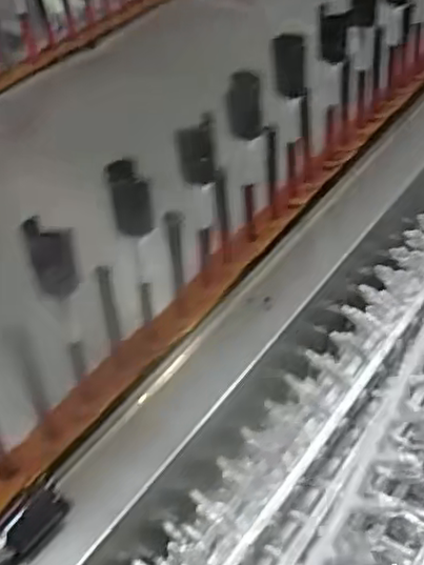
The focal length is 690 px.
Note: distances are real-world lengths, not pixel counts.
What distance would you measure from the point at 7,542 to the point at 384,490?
15.15 inches

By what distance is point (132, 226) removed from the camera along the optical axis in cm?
67.2

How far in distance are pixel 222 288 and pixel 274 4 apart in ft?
3.81

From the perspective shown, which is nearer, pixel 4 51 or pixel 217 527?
pixel 217 527

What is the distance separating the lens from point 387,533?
2.454 ft

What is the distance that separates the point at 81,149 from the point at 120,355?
18.73 inches

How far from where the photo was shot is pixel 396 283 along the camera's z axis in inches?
35.65

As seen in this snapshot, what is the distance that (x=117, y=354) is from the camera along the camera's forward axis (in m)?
0.76

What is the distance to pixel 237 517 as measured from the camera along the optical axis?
2.353 feet

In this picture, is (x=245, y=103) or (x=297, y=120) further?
(x=297, y=120)

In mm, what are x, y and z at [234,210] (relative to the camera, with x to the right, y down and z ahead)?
(27, -85, 820)

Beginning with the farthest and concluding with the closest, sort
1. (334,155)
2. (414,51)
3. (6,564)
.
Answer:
(414,51) > (334,155) > (6,564)

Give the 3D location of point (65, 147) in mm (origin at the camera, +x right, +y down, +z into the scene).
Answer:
(-231, -213, 1116)

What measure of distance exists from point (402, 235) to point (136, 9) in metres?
0.81

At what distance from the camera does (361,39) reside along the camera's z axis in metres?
0.94

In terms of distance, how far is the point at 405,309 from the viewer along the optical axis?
2.836ft

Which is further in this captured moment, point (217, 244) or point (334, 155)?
point (334, 155)

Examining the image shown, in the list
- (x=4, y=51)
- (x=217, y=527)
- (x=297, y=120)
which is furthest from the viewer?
(x=4, y=51)

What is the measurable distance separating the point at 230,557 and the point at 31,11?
102.5cm

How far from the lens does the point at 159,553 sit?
0.72 metres

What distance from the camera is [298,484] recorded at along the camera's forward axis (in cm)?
72.2

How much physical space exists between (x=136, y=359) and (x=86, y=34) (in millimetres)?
850

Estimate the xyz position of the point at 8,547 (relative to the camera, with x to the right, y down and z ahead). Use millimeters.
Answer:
(-180, 236, 625)
